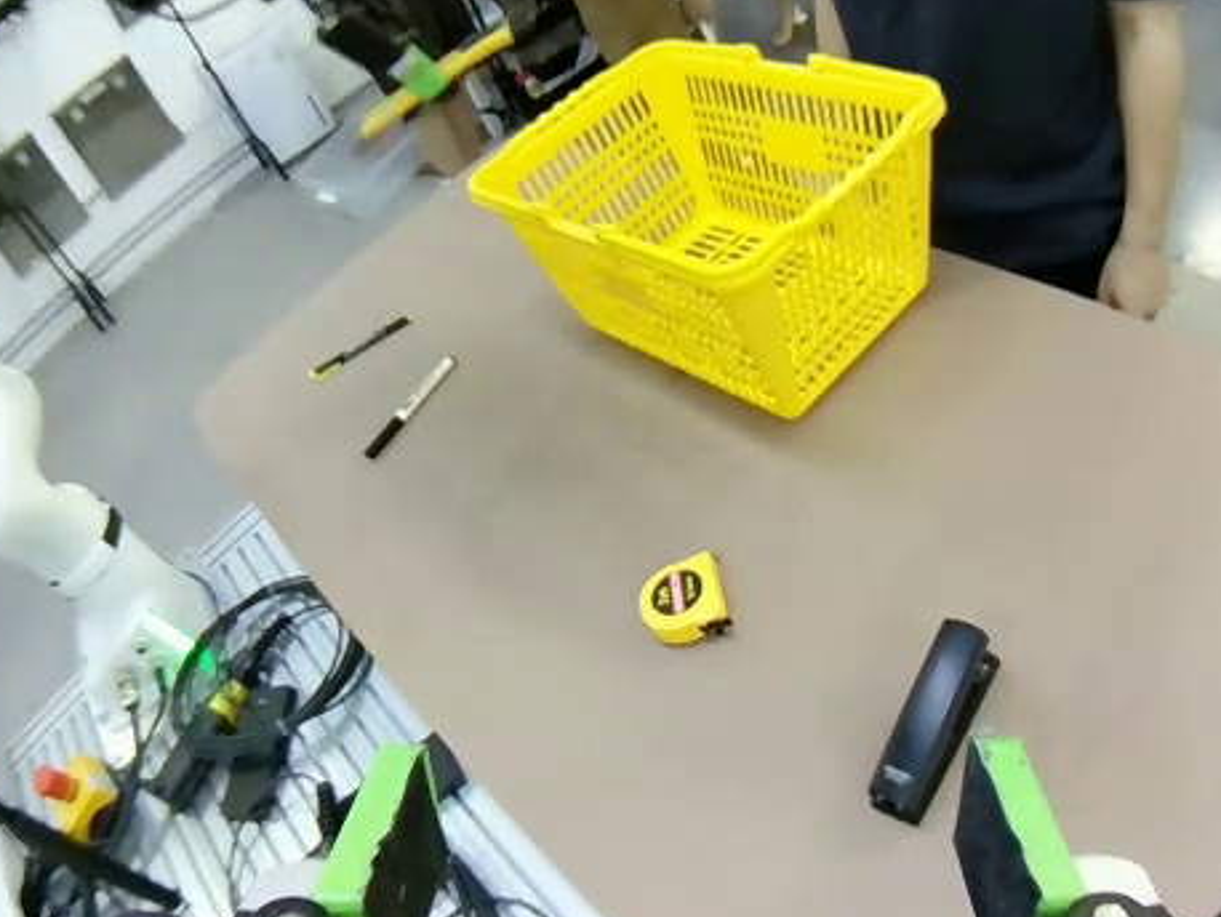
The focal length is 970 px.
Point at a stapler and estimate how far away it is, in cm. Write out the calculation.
Pixel: (929, 721)
Edge pixels: (890, 817), (977, 628)
Size in pixels = sqrt((977 - 890)^2 + (817 - 628)^2) = 208 px
Physical size ≈ 11.9 cm
Distance = focal length * physical size / size in pixels = 970 * 11.9 / 208 = 55.5 cm
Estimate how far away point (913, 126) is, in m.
0.65
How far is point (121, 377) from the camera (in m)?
3.23
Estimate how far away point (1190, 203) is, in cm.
212.3
